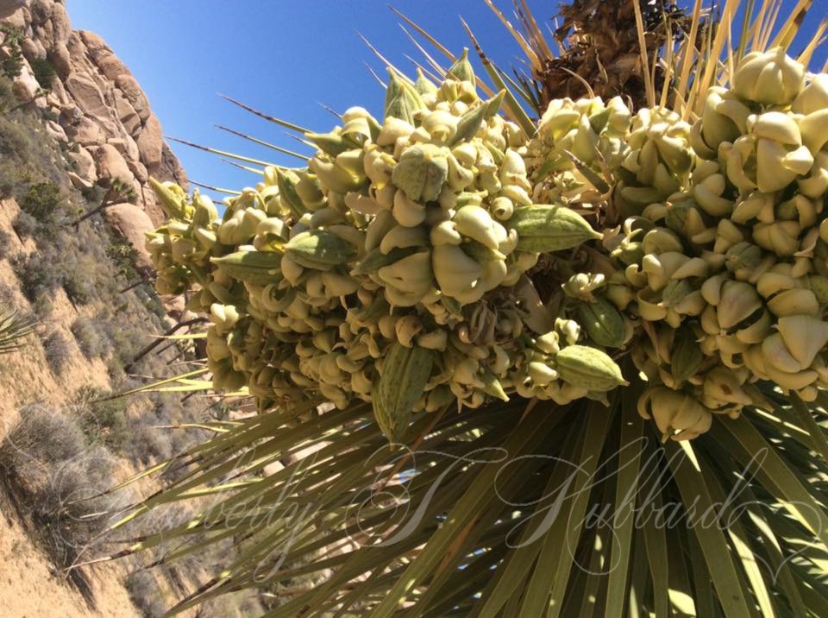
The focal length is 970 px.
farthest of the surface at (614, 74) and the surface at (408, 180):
The surface at (614, 74)
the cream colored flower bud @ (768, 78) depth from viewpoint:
64.8 cm
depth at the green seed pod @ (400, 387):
65.6 cm
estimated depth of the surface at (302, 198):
66.5 cm
